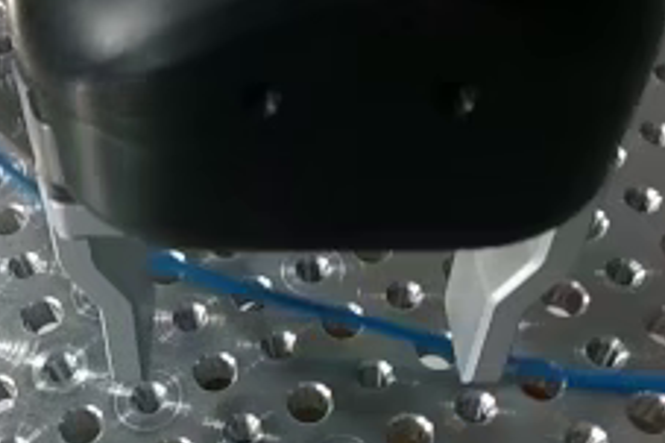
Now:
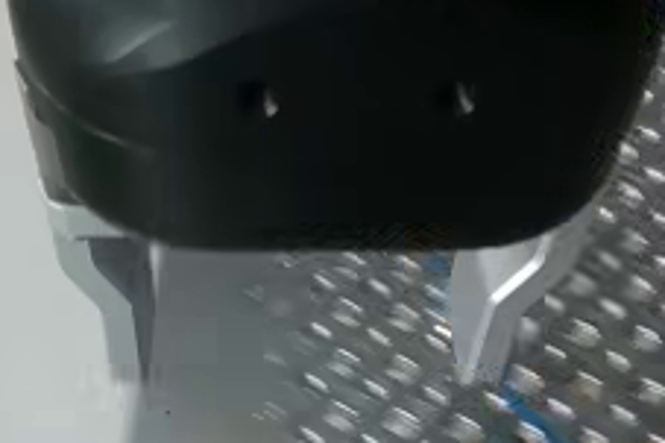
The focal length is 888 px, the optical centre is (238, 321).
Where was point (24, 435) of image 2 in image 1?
out of view
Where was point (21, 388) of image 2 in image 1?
out of view
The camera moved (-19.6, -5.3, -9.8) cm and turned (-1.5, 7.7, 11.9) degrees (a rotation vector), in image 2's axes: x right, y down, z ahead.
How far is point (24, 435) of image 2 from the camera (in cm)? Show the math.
Match in image 1: out of view, so can't triangulate
Depth ≈ 30.7 cm
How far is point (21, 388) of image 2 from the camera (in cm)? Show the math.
Match in image 1: out of view, so can't triangulate
Depth ≈ 31.5 cm
